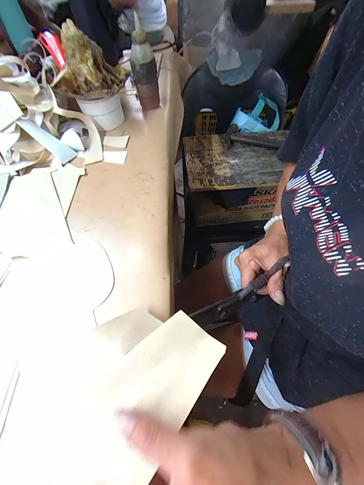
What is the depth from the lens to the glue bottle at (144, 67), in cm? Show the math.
Edges: (135, 11), (149, 111)
Real size across the line of sight: about 21.3 cm
Size in pixels = sqrt((149 - 135)^2 + (111 - 11)^2) = 101 px
Focal length: about 210 px
Depth = focal length * real size / size in pixels = 210 * 21.3 / 101 = 44.3 cm
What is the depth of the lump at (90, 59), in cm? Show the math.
Edges: (60, 30), (123, 86)
Real size across the line of sight: about 15.3 cm
Size in pixels = sqrt((123 - 60)^2 + (86 - 30)^2) = 84 px
Depth = focal length * real size / size in pixels = 210 * 15.3 / 84 = 38.2 cm
